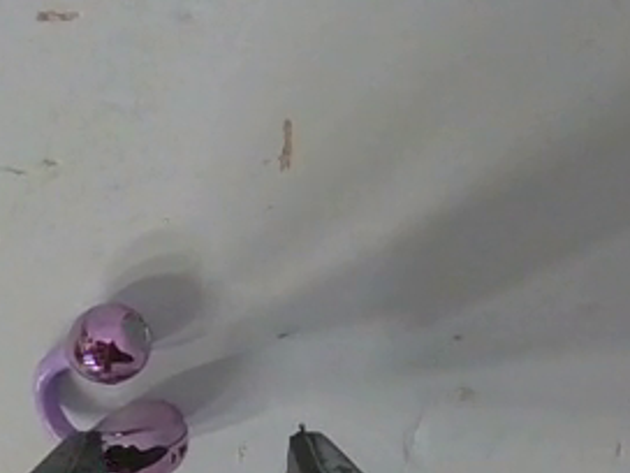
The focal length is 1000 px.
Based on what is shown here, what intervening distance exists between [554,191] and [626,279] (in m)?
0.018

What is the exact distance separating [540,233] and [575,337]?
18 mm

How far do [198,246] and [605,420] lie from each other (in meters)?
0.070

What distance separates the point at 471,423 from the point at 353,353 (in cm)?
2.3

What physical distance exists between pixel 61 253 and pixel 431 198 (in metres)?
0.058

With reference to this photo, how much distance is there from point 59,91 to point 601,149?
78 mm

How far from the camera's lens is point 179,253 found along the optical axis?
0.154m

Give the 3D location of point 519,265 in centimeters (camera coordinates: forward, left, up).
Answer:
(15.3, -3.0, -0.5)

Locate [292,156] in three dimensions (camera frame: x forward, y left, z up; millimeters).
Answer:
(148, 4, 11)

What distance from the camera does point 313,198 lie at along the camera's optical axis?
150 millimetres

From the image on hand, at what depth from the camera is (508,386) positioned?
16.1cm

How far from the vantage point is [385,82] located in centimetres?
14.4

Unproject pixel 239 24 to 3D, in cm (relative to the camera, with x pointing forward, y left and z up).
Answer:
(14.1, 1.1, 2.9)

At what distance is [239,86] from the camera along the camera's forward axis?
144 mm

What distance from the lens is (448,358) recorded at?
15.9 cm

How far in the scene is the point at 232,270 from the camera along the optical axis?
155 mm

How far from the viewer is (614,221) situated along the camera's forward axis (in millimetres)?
150

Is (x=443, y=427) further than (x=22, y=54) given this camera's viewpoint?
Yes

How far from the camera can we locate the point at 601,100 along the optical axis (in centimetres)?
14.4
